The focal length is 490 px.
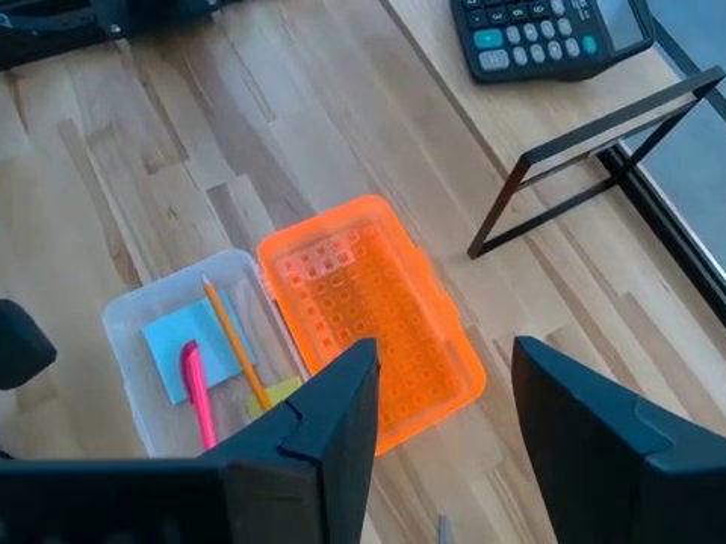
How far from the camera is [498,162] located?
37.0 centimetres

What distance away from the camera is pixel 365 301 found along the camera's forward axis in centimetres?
47.2

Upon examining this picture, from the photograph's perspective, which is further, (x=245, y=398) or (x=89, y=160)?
(x=89, y=160)

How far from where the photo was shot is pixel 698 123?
164.3 centimetres

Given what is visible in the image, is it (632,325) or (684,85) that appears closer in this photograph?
(684,85)

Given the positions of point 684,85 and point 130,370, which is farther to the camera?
point 130,370

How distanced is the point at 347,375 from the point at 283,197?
44.7cm

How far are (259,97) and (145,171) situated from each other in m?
0.146

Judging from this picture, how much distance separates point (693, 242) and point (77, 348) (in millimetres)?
614

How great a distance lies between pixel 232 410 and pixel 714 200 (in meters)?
1.728

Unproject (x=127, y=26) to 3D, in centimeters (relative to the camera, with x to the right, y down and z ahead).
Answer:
(-25.7, -27.1, 56.1)

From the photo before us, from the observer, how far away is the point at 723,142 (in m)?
1.617

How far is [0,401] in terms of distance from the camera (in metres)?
0.433

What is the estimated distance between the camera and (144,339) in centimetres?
45.1

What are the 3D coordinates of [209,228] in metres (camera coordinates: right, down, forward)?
(-0.149, -0.042, 0.496)

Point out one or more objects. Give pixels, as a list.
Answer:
- clear bin (130,383)

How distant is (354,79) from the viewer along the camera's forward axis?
573mm

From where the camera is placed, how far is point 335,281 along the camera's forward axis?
477mm
